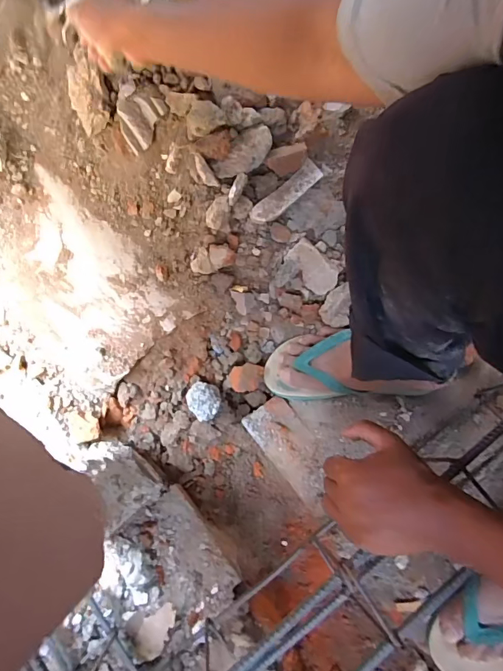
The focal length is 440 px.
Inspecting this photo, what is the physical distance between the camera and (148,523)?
673 millimetres

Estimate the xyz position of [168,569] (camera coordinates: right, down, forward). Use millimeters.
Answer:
(-130, 344, 663)

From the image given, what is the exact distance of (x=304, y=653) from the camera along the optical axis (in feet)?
2.364

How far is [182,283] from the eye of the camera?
0.704 m

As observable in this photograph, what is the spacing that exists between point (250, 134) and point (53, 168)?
1.199 ft

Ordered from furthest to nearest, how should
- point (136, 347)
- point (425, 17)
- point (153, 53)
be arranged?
point (136, 347), point (153, 53), point (425, 17)

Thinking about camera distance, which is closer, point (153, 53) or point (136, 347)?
point (153, 53)

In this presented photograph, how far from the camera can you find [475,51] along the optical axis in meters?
0.264

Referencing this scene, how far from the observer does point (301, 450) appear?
2.330ft

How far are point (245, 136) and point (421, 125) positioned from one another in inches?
17.28

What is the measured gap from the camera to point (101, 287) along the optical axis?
2.289 feet

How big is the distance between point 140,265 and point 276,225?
0.771 ft

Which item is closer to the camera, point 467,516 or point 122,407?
point 467,516

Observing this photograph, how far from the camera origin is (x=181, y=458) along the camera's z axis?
728 millimetres

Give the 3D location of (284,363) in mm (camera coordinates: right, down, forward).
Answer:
(47, 41, 732)

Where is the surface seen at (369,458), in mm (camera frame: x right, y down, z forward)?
(124, 131, 500)

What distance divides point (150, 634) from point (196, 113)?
74.9 centimetres

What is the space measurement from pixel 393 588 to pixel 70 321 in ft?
2.030

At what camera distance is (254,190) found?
67.6cm

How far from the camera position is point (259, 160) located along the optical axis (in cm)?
65.0

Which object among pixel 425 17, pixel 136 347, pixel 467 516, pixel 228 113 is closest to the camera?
pixel 425 17

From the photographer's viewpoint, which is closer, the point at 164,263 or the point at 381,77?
the point at 381,77
